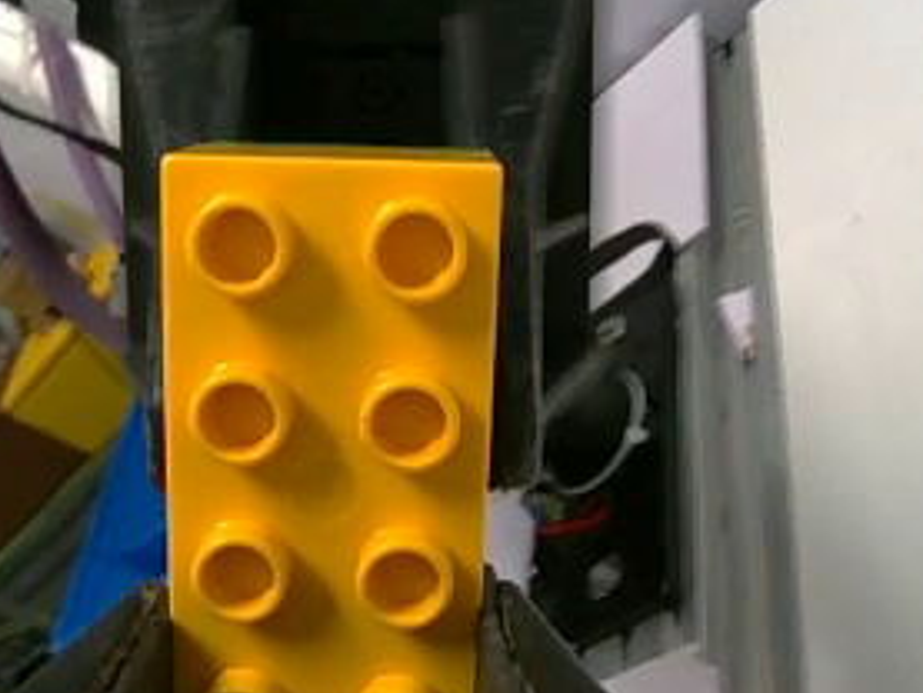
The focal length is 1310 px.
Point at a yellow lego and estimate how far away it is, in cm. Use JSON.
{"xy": [331, 274], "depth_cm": 12.3}
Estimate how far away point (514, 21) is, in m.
0.177
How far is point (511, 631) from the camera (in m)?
0.126
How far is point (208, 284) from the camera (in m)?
0.123
